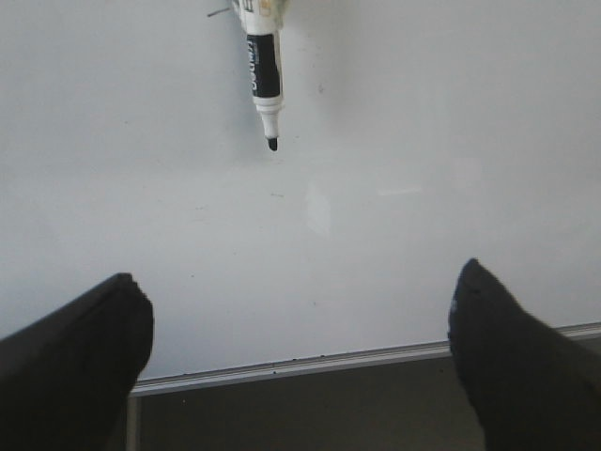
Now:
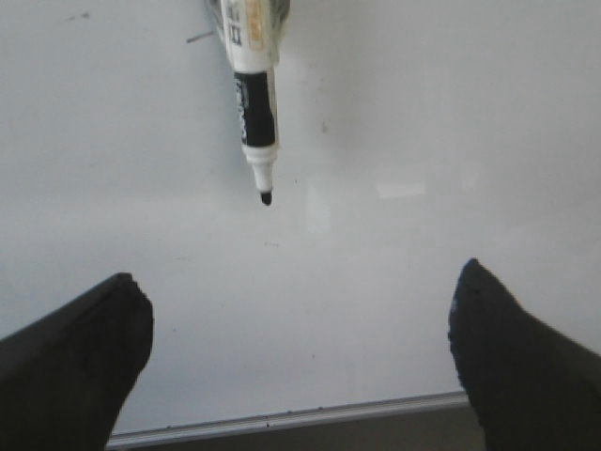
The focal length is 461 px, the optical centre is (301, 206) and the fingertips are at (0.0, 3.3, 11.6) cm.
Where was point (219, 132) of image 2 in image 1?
[232, 92]
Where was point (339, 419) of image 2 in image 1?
[338, 367]
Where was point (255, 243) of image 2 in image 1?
[263, 196]
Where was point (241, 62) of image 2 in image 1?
[253, 26]
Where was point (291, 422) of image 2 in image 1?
[295, 369]
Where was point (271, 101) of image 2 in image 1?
[277, 59]
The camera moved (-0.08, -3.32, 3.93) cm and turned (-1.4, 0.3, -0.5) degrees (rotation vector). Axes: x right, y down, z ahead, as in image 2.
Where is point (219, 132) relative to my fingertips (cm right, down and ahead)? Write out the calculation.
Match in image 1: (232, 92)
Lens distortion: small
Corrected for the turn = (232, 92) rotated by (1.4, -0.3, 0.5) degrees = (230, 79)
Disparity in y = 79 - 132 = -53 px
Pixels from centre = 79 - 206 = -127 px
Depth = (focal length * move down - pixels from centre * move ahead) / disparity = (461 * (-3.32) - (-127) * 3.93) / (-53) = (-1530.52 - (-499.11)) / (-53) = -1031.41 / (-53) = 19.5 cm
Right of the camera = (x - centre x) * depth / focal length = (219 - 301) * 19.5 / 461 = -3.5 cm
Down from the camera = (y - centre y) * depth / focal length = (132 - 206) * 19.5 / 461 = -3.1 cm
Offset = (right, down, depth) - fingertips = (-3.5, -3.1, 19.5) - (0.0, 3.3, 11.6) = (-3.5, -6.4, 7.9) cm
Would the fingertips close on that exact spot? no
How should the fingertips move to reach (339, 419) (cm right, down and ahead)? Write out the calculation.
Match in image 1: (338, 367)
Lens distortion: small
Corrected for the turn = (338, 367) rotated by (1.4, -0.3, 0.5) degrees = (334, 355)
Disparity in y = 355 - 419 = -64 px
Pixels from centre = 355 - 206 = 149 px
Depth = (focal length * move down - pixels from centre * move ahead) / disparity = (461 * (-3.32) - 149 * 3.93) / (-64) = (-1530.52 - 585.57) / (-64) = -2116.09 / (-64) = 33.1 cm
Right of the camera ~ 2.7 cm
Down from the camera ~ 15.1 cm
Offset = (right, down, depth) - fingertips = (2.7, 15.1, 33.1) - (0.0, 3.3, 11.6) = (2.7, 11.8, 21.5) cm
Would the fingertips close on that exact spot? no
